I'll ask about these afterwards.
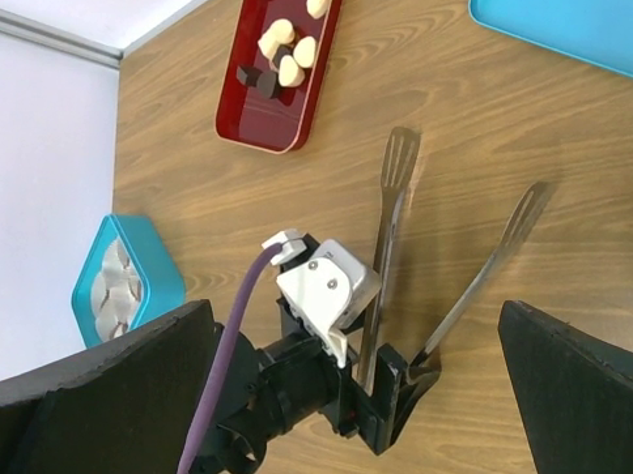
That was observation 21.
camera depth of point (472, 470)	16.5 inches
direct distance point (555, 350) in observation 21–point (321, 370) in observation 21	10.9 inches
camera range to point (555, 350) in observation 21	4.1 inches
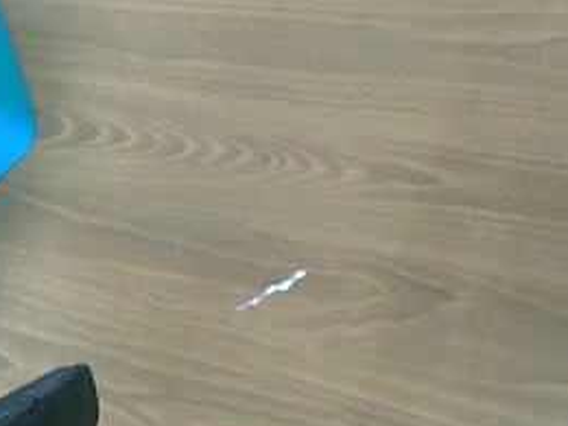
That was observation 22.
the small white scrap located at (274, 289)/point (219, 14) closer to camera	The small white scrap located at (274, 289)
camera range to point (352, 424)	16.6 inches
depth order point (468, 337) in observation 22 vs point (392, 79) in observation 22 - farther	Point (392, 79) in observation 22
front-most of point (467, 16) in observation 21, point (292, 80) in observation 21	Point (467, 16) in observation 21
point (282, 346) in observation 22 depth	17.9 inches
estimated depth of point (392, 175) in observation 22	17.6 inches
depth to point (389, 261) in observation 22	17.1 inches
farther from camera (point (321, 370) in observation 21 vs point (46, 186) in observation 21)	Point (46, 186) in observation 21
